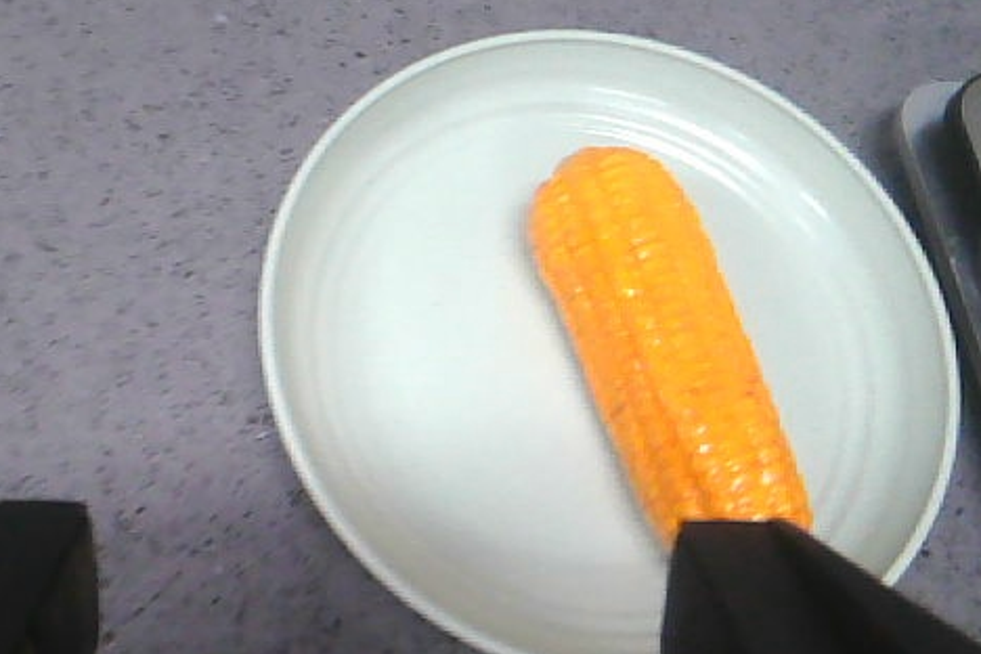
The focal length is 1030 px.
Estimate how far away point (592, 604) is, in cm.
27.1
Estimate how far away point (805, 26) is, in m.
0.383
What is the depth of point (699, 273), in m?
0.278
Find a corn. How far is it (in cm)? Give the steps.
Pixel: (661, 363)
Opposite edges: (587, 385), (741, 320)
Apparent size = √((741 − 587)² + (385 − 320)²) = 167 px
Physical size ≈ 4.5 cm
Distance from the camera = focal length × physical size ÷ apparent size = 1030 × 4.5 ÷ 167 = 27.8 cm
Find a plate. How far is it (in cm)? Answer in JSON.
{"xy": [372, 432], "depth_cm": 28.6}
